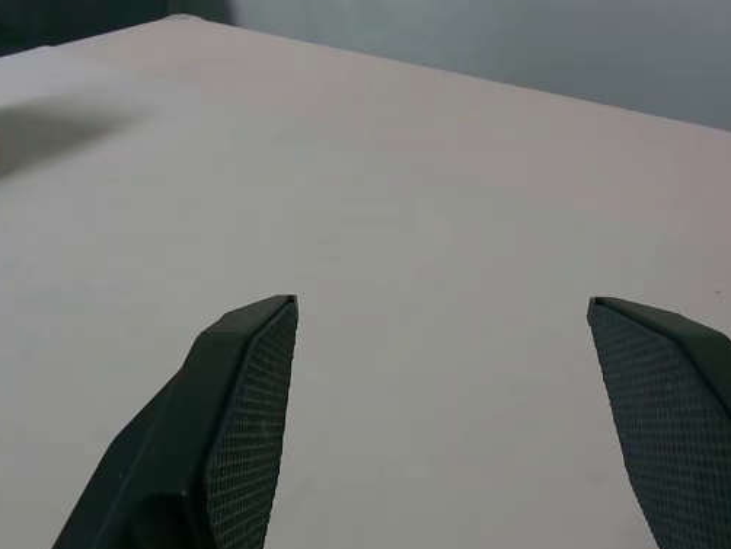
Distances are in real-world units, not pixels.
(1) Kindly provide the distance between the spot at pixel (699, 372) and the spot at pixel (191, 437). Round it.
Solution: Taking depth into account, the spot at pixel (699, 372) and the spot at pixel (191, 437) are 6 cm apart.
(2) How far back from the lens is the spot at pixel (153, 450)? Round it.
Solution: The depth of the spot at pixel (153, 450) is 6 cm.
(3) depth from camera for the spot at pixel (642, 449)
Round it.
Solution: Looking through the camera, the spot at pixel (642, 449) is about 8 cm away.
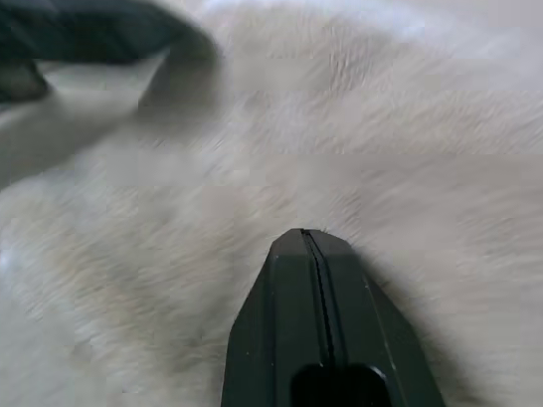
(4) Kindly provide the distance between the spot at pixel (159, 384) and the spot at pixel (181, 337). Round it.
Solution: Taking depth into account, the spot at pixel (159, 384) and the spot at pixel (181, 337) are 1 cm apart.
(5) How far back from the lens is the spot at pixel (376, 140)? Round it.
Solution: The depth of the spot at pixel (376, 140) is 10 cm.
(6) depth from camera for the spot at pixel (247, 169)
Round it.
Solution: Looking through the camera, the spot at pixel (247, 169) is about 11 cm away.
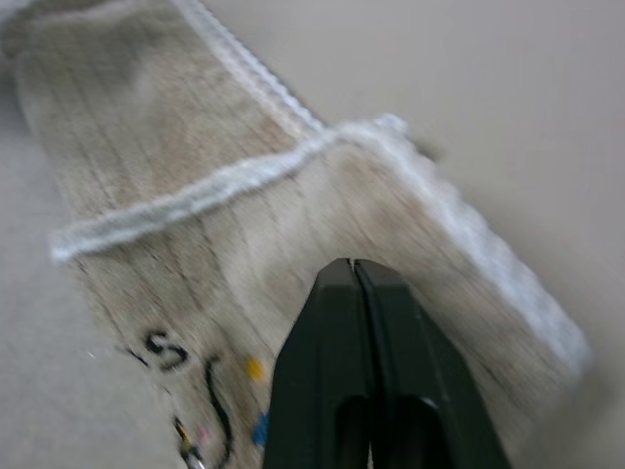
(7) Kindly provide the distance between the spot at pixel (415, 184) and the spot at pixel (93, 227). Round it.
Solution: Taking depth into account, the spot at pixel (415, 184) and the spot at pixel (93, 227) are 9 cm apart.
(8) How far back from the lens is the spot at pixel (93, 227)? Round it.
Solution: The depth of the spot at pixel (93, 227) is 11 cm.
(9) depth from camera for the spot at pixel (415, 184)
Round it.
Solution: Looking through the camera, the spot at pixel (415, 184) is about 10 cm away.
